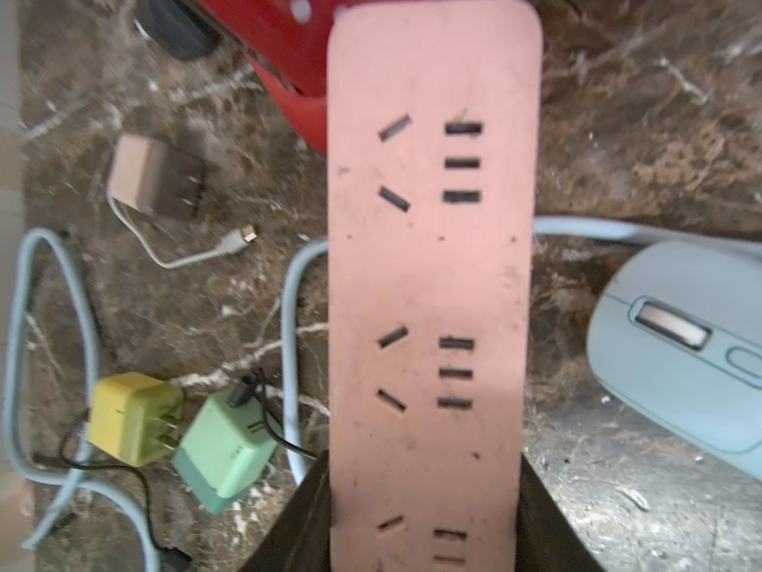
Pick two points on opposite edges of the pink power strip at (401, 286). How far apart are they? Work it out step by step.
Physical size ≈ 4.3 cm
Endpoints: (328, 286), (529, 286)
Apparent size = 529 − 328 = 201 px
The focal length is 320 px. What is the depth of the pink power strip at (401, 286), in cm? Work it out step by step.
Depth = focal length × physical size ÷ apparent size = 320 × 4.3 ÷ 201 = 6.8 cm
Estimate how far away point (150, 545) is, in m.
0.206
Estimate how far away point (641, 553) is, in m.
0.128
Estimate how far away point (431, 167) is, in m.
0.066
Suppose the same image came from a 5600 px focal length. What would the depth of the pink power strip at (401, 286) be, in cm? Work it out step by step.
Depth = focal length × physical size ÷ apparent size = 5600 × 4.3 ÷ 201 = 119.8 cm
